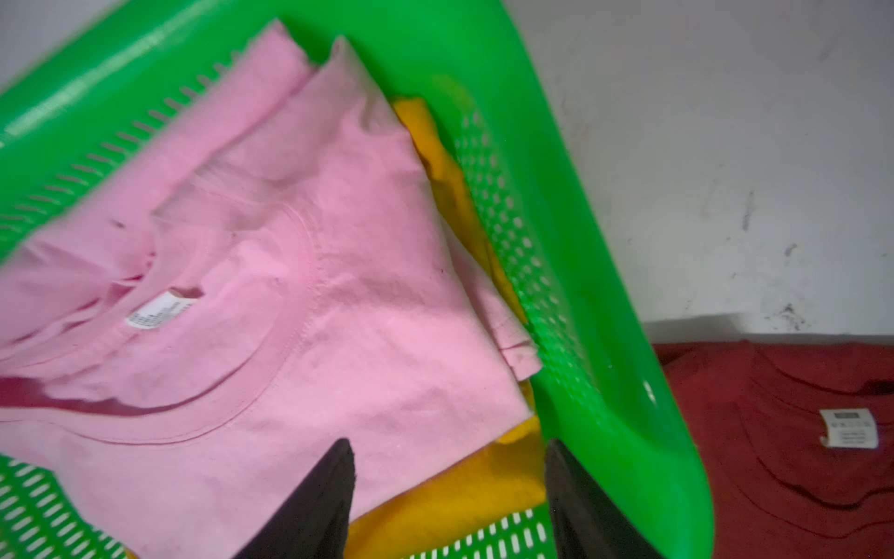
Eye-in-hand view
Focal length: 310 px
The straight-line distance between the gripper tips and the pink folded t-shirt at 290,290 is 11 centimetres.
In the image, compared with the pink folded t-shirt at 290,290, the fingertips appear lower.
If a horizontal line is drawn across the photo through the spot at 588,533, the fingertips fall above it.
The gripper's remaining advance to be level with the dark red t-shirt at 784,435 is 7 centimetres.
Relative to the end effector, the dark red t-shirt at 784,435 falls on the right.
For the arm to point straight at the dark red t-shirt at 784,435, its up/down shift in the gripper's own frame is 8 centimetres down.
